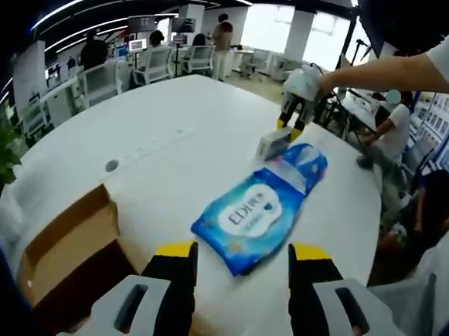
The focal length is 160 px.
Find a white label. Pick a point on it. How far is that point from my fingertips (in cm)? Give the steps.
Where the fingertips would meet: at (239, 231), depth ≈ 12.4 cm
White label: at (247, 218), depth ≈ 24.0 cm
Forward = object depth - fingertip depth = 24.0 - 12.4 = 11.6 cm
Right of the fingertips ≈ 1.0 cm
Down from the fingertips ≈ 2.5 cm
Straight-line distance = sqrt(forward^2 + right^2 + down^2) = sqrt(11.6^2 + 1.0^2 + 2.5^2) = 11.9 cm
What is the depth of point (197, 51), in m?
2.30
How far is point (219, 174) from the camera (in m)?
0.35
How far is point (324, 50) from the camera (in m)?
3.03
